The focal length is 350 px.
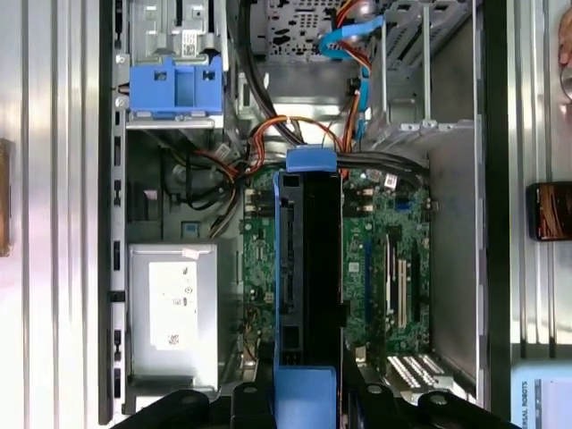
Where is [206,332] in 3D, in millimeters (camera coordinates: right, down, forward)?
(-73, 102, 318)

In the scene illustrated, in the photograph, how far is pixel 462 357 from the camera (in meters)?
0.385

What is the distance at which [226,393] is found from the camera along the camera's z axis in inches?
4.25

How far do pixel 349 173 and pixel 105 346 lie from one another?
1.040 ft

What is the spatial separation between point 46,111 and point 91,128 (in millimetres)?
66

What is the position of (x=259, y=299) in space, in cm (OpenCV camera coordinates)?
(-3.5, 10.5, 45.7)

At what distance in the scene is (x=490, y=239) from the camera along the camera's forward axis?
30.8 cm

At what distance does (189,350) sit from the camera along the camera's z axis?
0.317 m

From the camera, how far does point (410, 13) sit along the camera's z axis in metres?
0.342

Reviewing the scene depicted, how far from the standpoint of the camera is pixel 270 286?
45.6cm

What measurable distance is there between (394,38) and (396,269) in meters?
0.265

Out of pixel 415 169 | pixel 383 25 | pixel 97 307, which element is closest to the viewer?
pixel 97 307

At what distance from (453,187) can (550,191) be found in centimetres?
17.3

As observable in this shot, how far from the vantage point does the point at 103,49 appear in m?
0.305

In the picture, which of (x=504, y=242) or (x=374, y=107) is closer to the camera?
(x=504, y=242)

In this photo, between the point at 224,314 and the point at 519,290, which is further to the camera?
the point at 519,290

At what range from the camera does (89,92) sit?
476 millimetres

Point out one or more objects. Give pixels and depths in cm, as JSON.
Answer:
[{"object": "disk", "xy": [308, 278], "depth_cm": 12.6}, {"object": "white sticker", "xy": [172, 308], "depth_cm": 31.7}]
